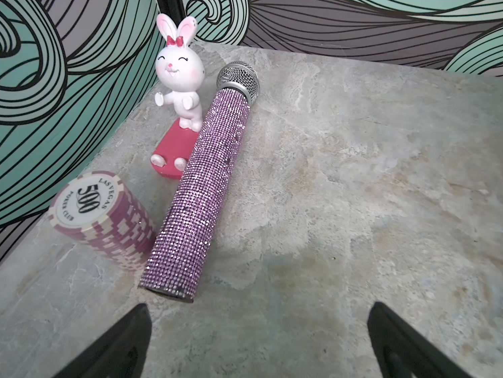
Give the up/down error between the gripper's forward axis and the mic near (x=200, y=184), measured in the wrist camera view. [cm]
=> Up 0.5 cm
How far ahead of the fingertips is the mic near (x=200, y=184), measured along the gripper's pointing direction? [cm]
=> 9.7 cm
Is the mic near (x=200, y=184) to your left, gripper-wise?
=> Yes
